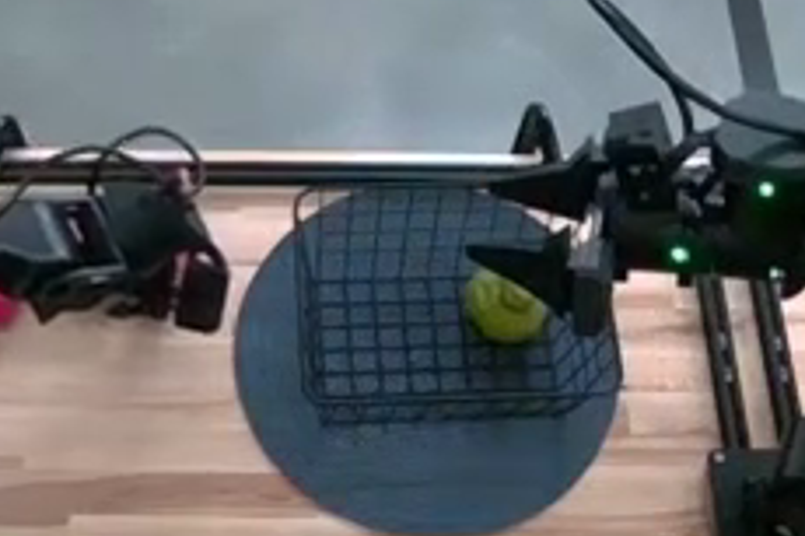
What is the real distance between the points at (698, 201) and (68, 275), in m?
0.449
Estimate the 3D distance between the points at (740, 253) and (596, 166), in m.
0.124
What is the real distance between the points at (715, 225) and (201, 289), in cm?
45.4
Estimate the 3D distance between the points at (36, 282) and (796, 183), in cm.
52.7
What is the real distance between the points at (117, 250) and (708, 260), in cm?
43.8
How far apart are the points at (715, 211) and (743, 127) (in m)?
0.074
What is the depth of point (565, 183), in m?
0.798
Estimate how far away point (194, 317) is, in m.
1.007
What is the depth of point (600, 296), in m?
0.685
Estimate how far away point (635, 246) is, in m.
0.730
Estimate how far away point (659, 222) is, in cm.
71.4
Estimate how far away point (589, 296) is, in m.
0.688
